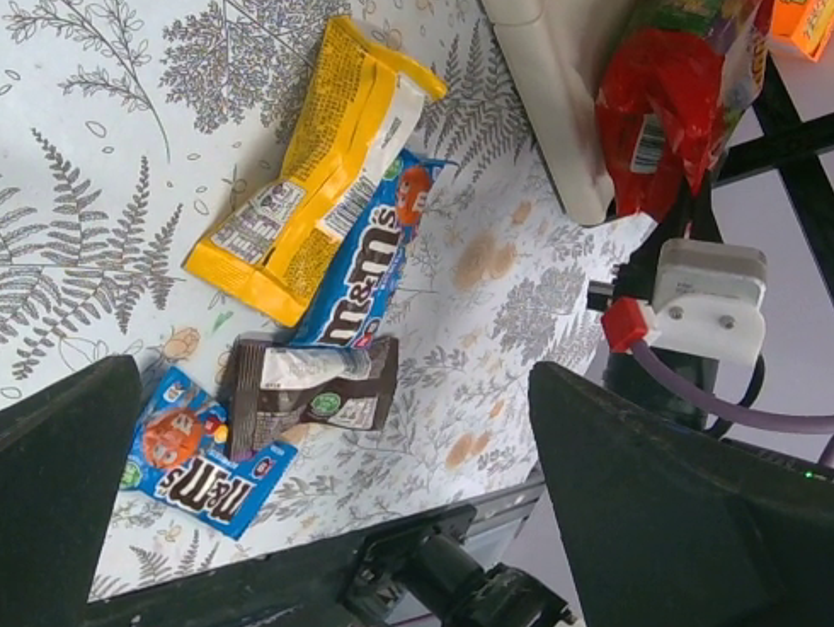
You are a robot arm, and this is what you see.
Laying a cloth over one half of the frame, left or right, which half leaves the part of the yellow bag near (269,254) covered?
left
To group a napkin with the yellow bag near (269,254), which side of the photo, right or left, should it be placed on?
left
